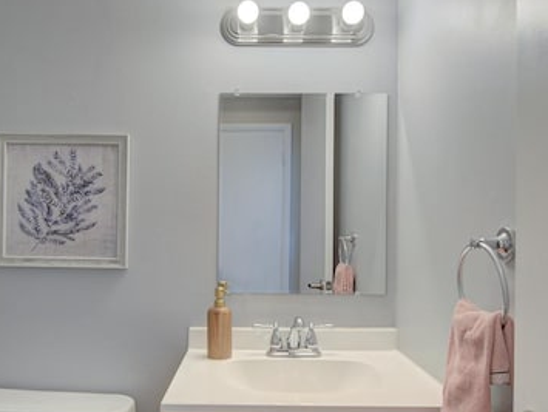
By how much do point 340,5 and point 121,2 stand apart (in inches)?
29.7

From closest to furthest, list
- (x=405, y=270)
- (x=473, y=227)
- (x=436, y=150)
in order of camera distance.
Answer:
(x=473, y=227) → (x=436, y=150) → (x=405, y=270)

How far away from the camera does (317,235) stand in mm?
1849

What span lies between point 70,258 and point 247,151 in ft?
2.33

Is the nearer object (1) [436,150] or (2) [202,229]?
(1) [436,150]

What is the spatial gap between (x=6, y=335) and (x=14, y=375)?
5.5 inches

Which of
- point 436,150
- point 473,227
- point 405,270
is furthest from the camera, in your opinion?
point 405,270

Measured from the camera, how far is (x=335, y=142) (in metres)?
1.87

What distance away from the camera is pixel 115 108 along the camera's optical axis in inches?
72.4

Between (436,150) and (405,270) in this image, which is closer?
(436,150)

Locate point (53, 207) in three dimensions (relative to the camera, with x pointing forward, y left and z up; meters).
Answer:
(1.81, 0.76, -0.01)

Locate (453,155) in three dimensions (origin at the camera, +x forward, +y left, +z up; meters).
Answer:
(1.38, -0.44, 0.13)

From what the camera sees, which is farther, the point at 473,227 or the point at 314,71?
the point at 314,71

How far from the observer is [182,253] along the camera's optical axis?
6.00 ft

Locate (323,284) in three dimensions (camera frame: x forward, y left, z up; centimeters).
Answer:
(185, -17, -27)

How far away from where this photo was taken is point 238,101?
187cm

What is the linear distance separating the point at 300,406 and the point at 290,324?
1.97ft

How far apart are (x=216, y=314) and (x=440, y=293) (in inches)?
26.9

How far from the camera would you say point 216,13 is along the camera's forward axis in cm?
187

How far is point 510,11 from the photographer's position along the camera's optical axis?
1100mm

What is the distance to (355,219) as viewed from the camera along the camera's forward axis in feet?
6.10

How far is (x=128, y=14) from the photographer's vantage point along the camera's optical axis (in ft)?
6.08

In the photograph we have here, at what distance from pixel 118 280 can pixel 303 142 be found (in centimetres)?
79
